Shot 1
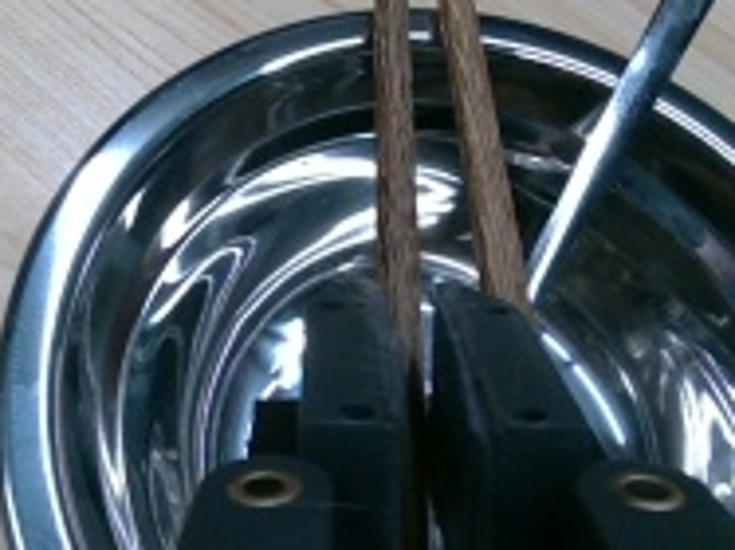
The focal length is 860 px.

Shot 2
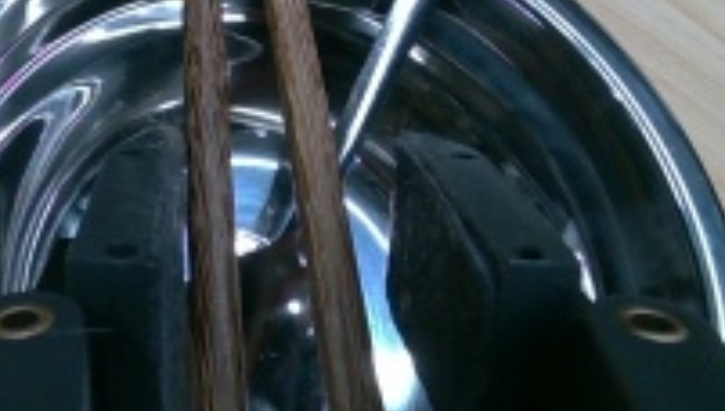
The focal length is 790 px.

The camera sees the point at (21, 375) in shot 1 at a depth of 11 cm.
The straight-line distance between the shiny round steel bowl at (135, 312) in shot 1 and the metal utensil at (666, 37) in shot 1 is 10 cm.
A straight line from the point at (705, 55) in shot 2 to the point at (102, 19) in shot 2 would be 17 cm long.
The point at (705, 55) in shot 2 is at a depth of 23 cm.
